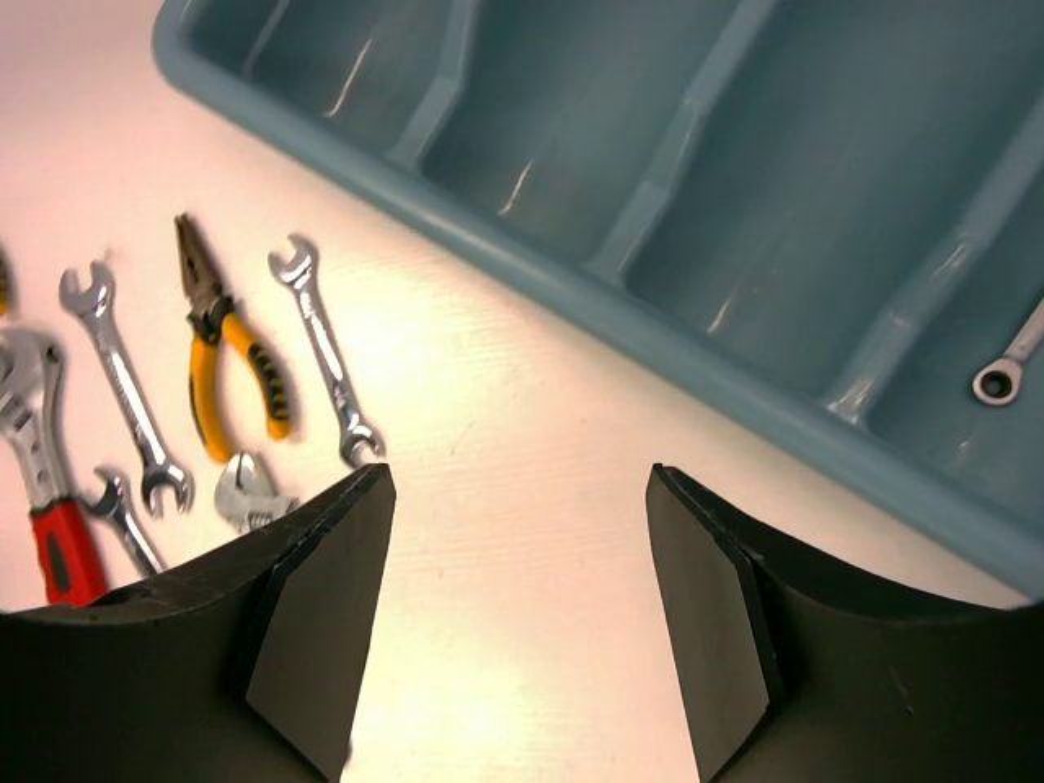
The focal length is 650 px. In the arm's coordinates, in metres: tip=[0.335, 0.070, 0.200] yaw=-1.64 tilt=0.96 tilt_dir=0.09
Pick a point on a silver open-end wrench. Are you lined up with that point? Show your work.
Silver open-end wrench: at (92, 305)
Going straight down, the gripper lands at: (603, 460)
Offset right in the picture ≈ -0.331 m
Offset up in the picture ≈ 0.099 m
Picture right, in the arm's axes = (cos(yaw), sin(yaw)) = (cos(-1.64), sin(-1.64)) = (-0.069, -0.998)
Picture up, in the arm's axes = (-sin(yaw), cos(yaw)) = (0.998, -0.069)
Move = offset right × picture right + offset up × picture up = -0.331 × (-0.069, -0.998) + 0.099 × (0.998, -0.069) = (0.122, 0.324) m
Goal = tip + move = (0.335, 0.070) + (0.122, 0.324) = (0.457, 0.394) m
Length of the move = √(0.122² + 0.324²) = 0.346 m
Lined up (within 0.02 m)? 0.346 ≥ 0.02, so no
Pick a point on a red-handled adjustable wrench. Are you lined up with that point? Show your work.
Red-handled adjustable wrench: at (30, 359)
Going straight down, the gripper lands at: (603, 460)
Offset right in the picture ≈ -0.369 m
Offset up in the picture ≈ 0.065 m
Picture right, in the arm's axes = (cos(yaw), sin(yaw)) = (cos(-1.64), sin(-1.64)) = (-0.069, -0.998)
Picture up, in the arm's axes = (-sin(yaw), cos(yaw)) = (0.998, -0.069)
Move = offset right × picture right + offset up × picture up = -0.369 × (-0.069, -0.998) + 0.065 × (0.998, -0.069) = (0.090, 0.364) m
Goal = tip + move = (0.335, 0.070) + (0.090, 0.364) = (0.425, 0.434) m
Length of the move = √(0.090² + 0.364²) = 0.375 m
Lined up (within 0.02 m)? 0.375 ≥ 0.02, so no
